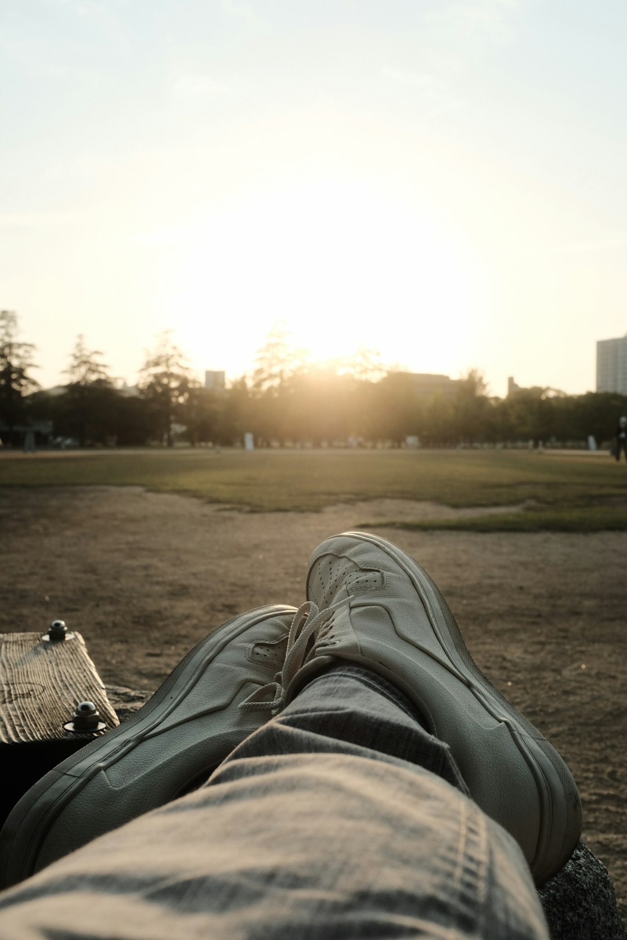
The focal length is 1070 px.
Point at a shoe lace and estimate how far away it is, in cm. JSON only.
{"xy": [293, 655], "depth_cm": 77.9}
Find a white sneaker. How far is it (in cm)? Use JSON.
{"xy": [437, 682], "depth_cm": 68.4}
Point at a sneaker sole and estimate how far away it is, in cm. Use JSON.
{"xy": [499, 709], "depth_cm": 70.2}
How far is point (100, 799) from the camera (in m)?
0.66
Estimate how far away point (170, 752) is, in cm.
69.4
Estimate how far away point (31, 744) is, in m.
0.73
